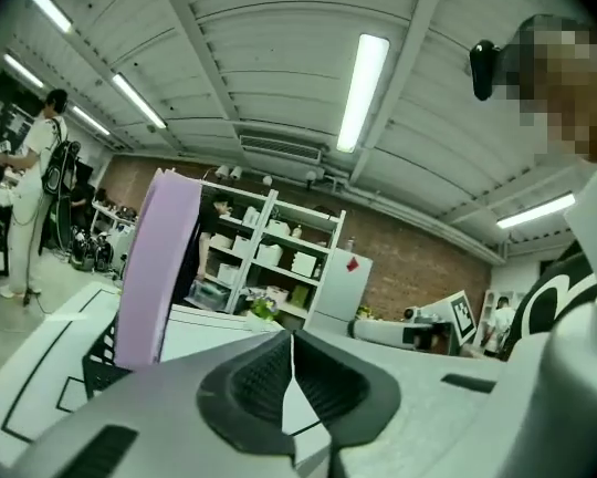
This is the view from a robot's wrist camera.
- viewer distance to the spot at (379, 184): 2.8 m.
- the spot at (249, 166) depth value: 3.3 m.
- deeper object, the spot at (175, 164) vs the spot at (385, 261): The spot at (175, 164).
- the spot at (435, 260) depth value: 2.8 m.
